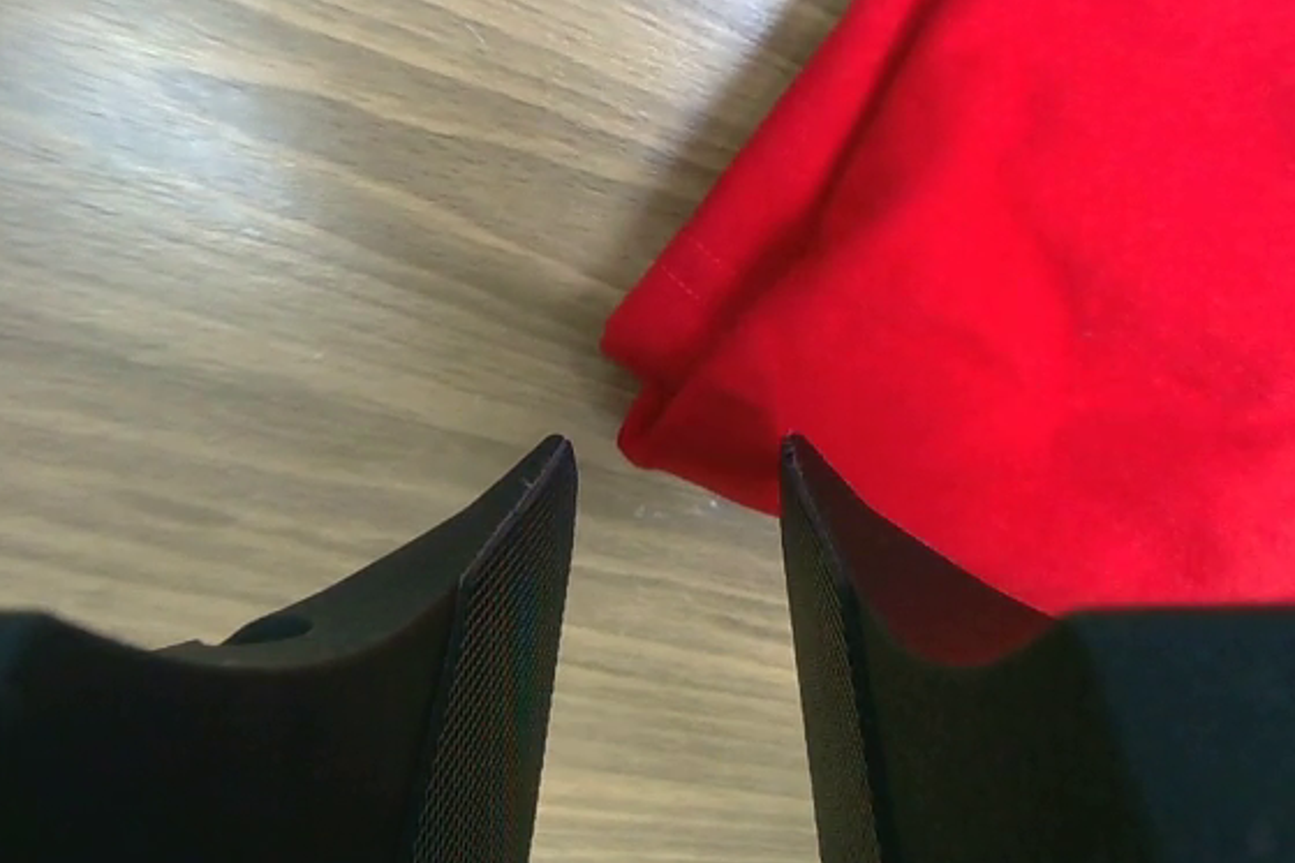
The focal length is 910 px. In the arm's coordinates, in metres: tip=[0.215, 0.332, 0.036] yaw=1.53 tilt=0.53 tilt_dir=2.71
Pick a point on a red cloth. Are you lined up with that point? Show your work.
Red cloth: at (1076, 246)
Spot straight below the gripper: (656, 416)
Gap right in the image ≈ 0.079 m
Gap up in the image ≈ 0.027 m
Image right, in the arm's axes = (cos(yaw), sin(yaw)) = (cos(1.53), sin(1.53)) = (0.041, 0.999)
Image up, in the arm's axes = (-sin(yaw), cos(yaw)) = (-0.999, 0.041)
Move = gap right × image right + gap up × image up = 0.079 × (0.041, 0.999) + 0.027 × (-0.999, 0.041) = (-0.024, 0.080) m
Target = tip + move = (0.215, 0.332) + (-0.024, 0.080) = (0.191, 0.412) m
Distance to move = √((-0.024)² + 0.080²) = 0.084 m
Lined up (within 0.02 m)? 0.084 ≥ 0.02, so no
